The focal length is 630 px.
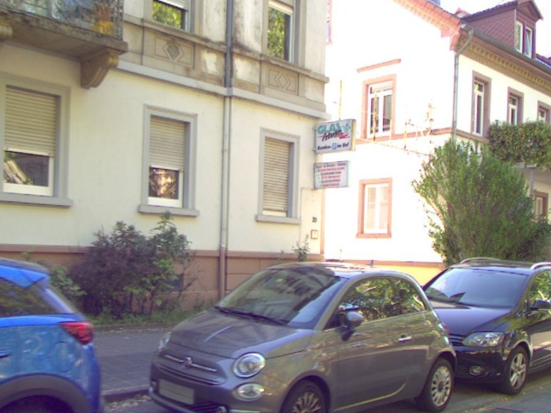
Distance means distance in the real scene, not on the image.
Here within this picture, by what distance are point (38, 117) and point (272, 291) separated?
251 inches

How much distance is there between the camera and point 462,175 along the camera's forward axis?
19.1 m

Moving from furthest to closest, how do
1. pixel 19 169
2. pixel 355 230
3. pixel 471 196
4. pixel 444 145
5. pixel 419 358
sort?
1. pixel 355 230
2. pixel 444 145
3. pixel 471 196
4. pixel 19 169
5. pixel 419 358

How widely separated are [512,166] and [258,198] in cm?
1234

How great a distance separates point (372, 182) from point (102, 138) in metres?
13.0

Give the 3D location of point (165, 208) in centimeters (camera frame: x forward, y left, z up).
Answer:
(1153, 206, -2)

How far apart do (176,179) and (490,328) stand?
23.4 ft

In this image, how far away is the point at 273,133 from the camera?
14346 millimetres

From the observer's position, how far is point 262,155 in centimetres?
1403

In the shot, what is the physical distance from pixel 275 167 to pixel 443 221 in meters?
7.90

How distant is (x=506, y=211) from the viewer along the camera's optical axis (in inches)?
744

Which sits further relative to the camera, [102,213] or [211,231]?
[211,231]

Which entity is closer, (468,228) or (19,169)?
(19,169)

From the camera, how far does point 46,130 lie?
34.5ft

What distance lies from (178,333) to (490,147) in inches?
631

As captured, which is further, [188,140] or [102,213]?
[188,140]

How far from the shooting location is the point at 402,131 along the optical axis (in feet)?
70.8

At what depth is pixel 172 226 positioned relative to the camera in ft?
40.4

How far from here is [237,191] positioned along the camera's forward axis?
1343 centimetres

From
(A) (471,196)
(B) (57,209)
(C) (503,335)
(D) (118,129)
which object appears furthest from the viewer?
(A) (471,196)

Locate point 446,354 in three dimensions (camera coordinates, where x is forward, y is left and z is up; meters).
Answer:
(7.15, -1.89, -1.60)

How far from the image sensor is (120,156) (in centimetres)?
1144

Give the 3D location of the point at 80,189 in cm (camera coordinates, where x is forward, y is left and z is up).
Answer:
(1080, 346, 30)
